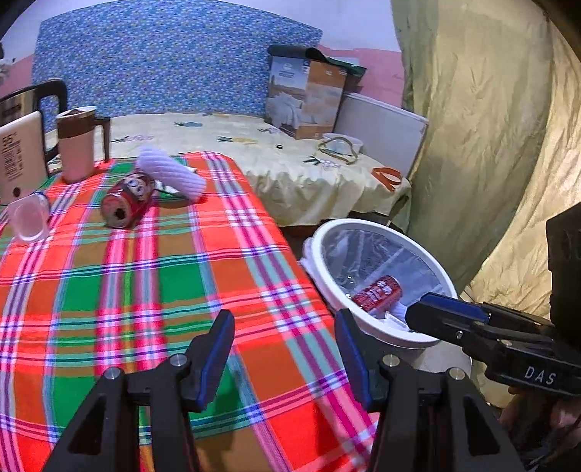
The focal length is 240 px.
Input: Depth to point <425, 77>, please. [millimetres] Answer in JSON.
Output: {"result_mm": 859}
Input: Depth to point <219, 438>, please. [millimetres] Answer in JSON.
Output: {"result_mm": 103}
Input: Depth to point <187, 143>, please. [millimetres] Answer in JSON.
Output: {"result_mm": 796}
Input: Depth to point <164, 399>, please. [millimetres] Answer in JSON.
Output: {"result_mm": 49}
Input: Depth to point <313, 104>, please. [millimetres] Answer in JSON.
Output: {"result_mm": 1198}
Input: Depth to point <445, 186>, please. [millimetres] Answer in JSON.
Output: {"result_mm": 863}
